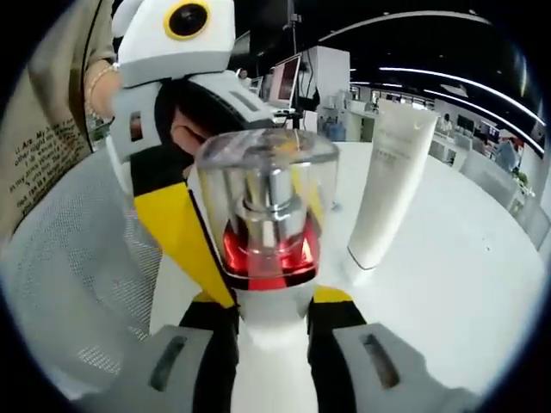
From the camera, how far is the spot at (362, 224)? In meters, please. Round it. 0.16 m, roughly.
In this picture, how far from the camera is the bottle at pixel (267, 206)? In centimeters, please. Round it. Its depth is about 5 cm.
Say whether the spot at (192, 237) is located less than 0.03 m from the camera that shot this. no
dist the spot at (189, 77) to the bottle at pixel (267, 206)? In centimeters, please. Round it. 11 cm
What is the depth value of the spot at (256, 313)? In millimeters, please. 76 mm.
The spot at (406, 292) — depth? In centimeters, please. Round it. The depth is 16 cm.
